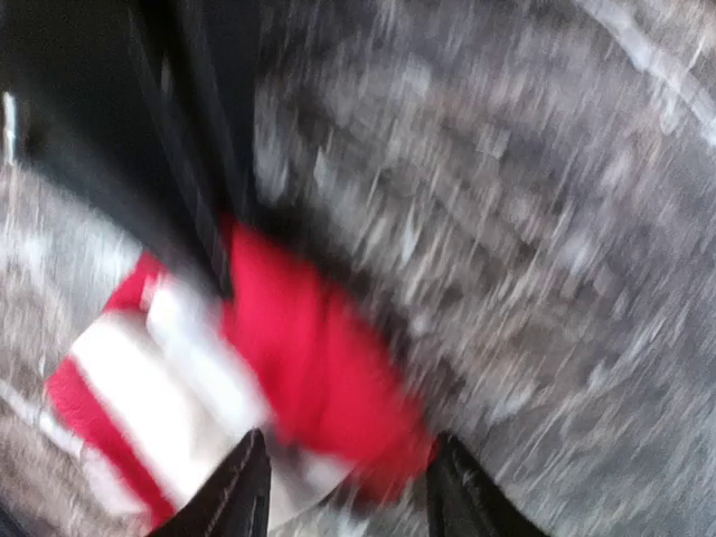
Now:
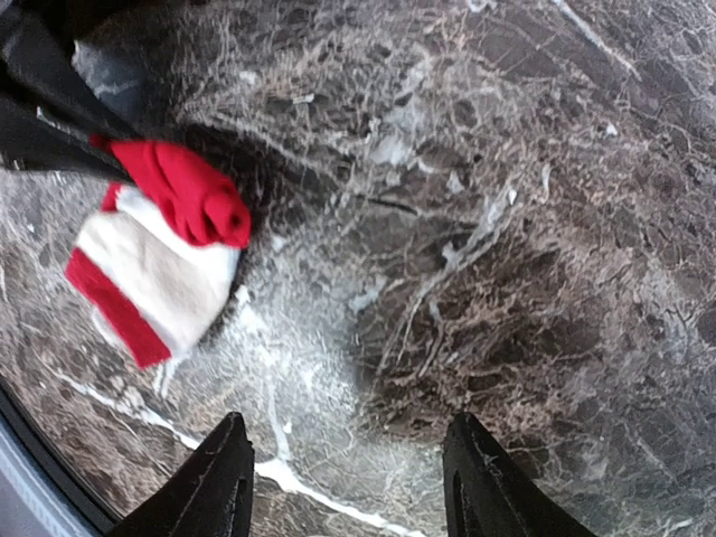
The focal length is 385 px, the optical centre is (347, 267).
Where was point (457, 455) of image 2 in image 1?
on the gripper
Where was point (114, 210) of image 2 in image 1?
moved
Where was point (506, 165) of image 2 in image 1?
[661, 298]
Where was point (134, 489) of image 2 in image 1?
out of view
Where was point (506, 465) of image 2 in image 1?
on the gripper
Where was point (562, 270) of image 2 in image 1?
[666, 403]
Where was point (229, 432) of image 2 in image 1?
on the gripper
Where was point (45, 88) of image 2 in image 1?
moved
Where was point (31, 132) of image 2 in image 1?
moved
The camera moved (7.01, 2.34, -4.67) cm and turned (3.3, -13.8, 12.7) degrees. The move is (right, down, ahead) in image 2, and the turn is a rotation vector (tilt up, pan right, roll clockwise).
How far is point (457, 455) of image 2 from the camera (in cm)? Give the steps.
Same point in image 1: it moves with the camera, so can't triangulate
Depth ≈ 8.4 cm
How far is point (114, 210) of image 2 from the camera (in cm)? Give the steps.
Same point in image 1: it moved, so can't triangulate
Depth ≈ 14.3 cm
